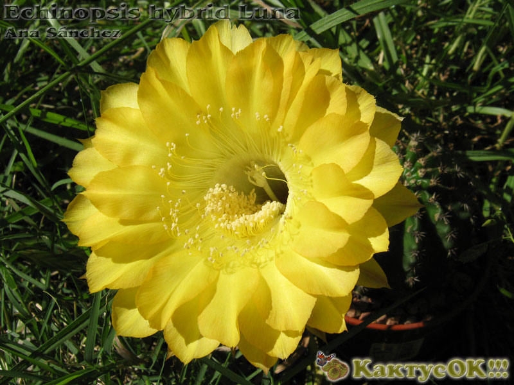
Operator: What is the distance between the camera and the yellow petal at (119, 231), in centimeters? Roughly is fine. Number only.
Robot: 30
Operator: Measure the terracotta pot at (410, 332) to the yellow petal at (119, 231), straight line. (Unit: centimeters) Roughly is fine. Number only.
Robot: 15
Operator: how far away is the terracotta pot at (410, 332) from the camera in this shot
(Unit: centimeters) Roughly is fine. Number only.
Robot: 33
